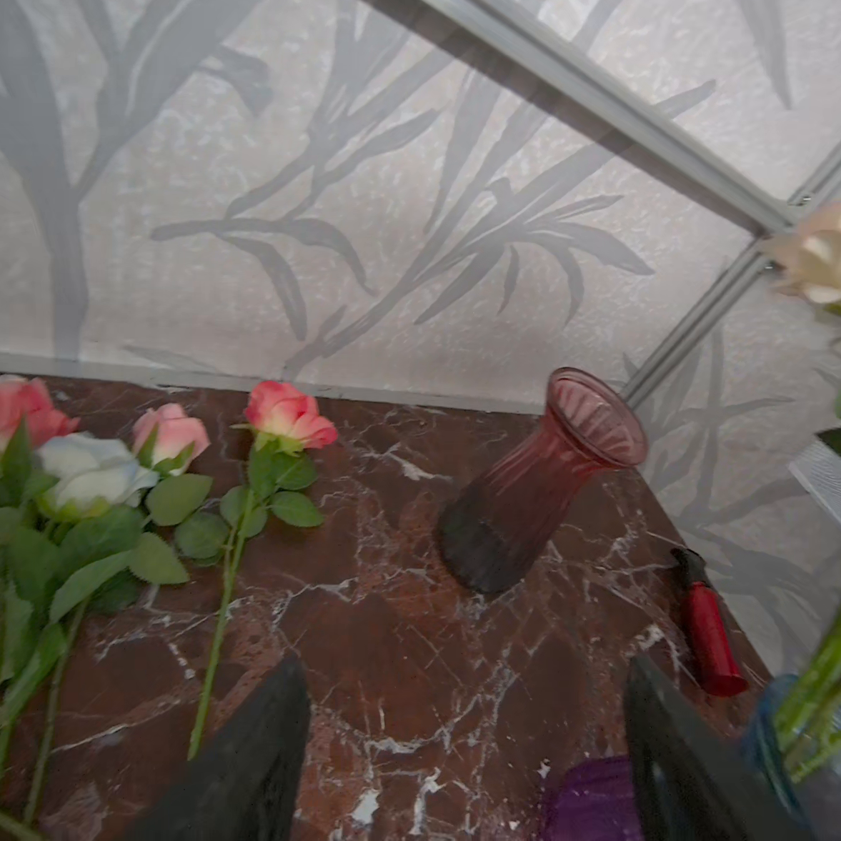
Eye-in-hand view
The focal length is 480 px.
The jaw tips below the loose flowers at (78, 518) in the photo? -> Yes.
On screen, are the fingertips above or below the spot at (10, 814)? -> In the image, the fingertips are above the spot at (10, 814).
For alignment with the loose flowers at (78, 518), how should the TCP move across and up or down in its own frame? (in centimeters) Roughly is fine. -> The gripper should go 26 centimeters left and 12 centimeters down.
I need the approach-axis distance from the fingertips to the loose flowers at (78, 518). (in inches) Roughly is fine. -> 8 inches in the pointing direction.
